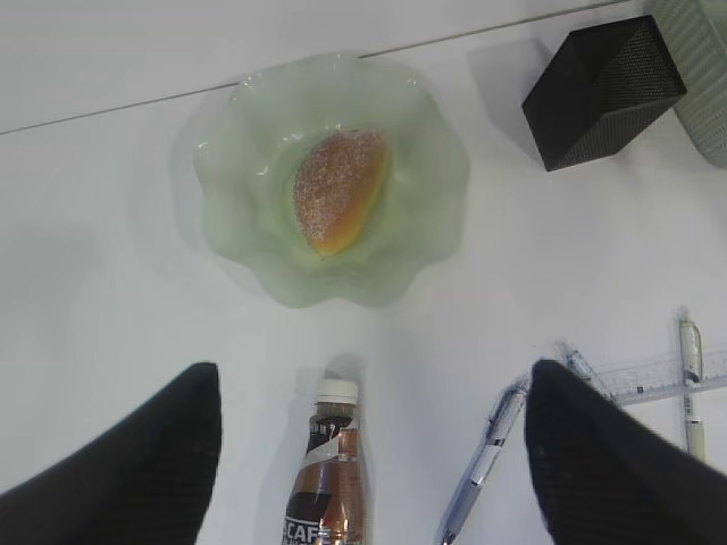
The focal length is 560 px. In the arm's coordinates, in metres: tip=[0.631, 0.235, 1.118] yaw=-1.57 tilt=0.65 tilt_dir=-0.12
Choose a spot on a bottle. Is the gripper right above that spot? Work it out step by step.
Bottle: at (324, 513)
Going straight down, the gripper lands at: (331, 407)
Offset right in the picture: about -0.003 m
Offset up in the picture: about -0.068 m
Picture right, in the arm's axes = (cos(yaw), sin(yaw)) = (cos(-1.57), sin(-1.57)) = (0.001, -1.000)
Picture up, in the arm's axes = (-sin(yaw), cos(yaw)) = (1.000, 0.001)
Move = offset right * picture right + offset up * picture up = -0.003 * (0.001, -1.000) + (-0.068) * (1.000, 0.001) = (-0.068, 0.003) m
New position = tip + move = (0.631, 0.235) + (-0.068, 0.003) = (0.563, 0.238) m
Distance to move = sqrt((-0.068)^2 + 0.003^2) = 0.068 m
Lined up (within 0.02 m)? 0.068 >= 0.02, so no
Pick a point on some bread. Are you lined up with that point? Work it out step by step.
Bread: at (339, 176)
Going straight down, the gripper lands at: (331, 407)
Offset right in the picture: about 0.000 m
Offset up in the picture: about 0.170 m
Picture right, in the arm's axes = (cos(yaw), sin(yaw)) = (cos(-1.57), sin(-1.57)) = (0.001, -1.000)
Picture up, in the arm's axes = (-sin(yaw), cos(yaw)) = (1.000, 0.001)
Move = offset right * picture right + offset up * picture up = 0.000 * (0.001, -1.000) + 0.170 * (1.000, 0.001) = (0.170, 0.000) m
New position = tip + move = (0.631, 0.235) + (0.170, 0.000) = (0.801, 0.235) m
Distance to move = sqrt(0.170^2 + 0.000^2) = 0.170 m
Lined up (within 0.02 m)? 0.170 >= 0.02, so no
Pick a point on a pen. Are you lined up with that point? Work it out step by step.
Pen: at (508, 405)
Going straight down, the gripper lands at: (331, 407)
Offset right in the picture: about 0.144 m
Offset up in the picture: about 0.004 m
Picture right, in the arm's axes = (cos(yaw), sin(yaw)) = (cos(-1.57), sin(-1.57)) = (0.001, -1.000)
Picture up, in the arm's axes = (-sin(yaw), cos(yaw)) = (1.000, 0.001)
Move = offset right * picture right + offset up * picture up = 0.144 * (0.001, -1.000) + 0.004 * (1.000, 0.001) = (0.004, -0.144) m
New position = tip + move = (0.631, 0.235) + (0.004, -0.144) = (0.635, 0.091) m
Distance to move = sqrt(0.004^2 + (-0.144)^2) = 0.144 m
Lined up (within 0.02 m)? 0.144 >= 0.02, so no
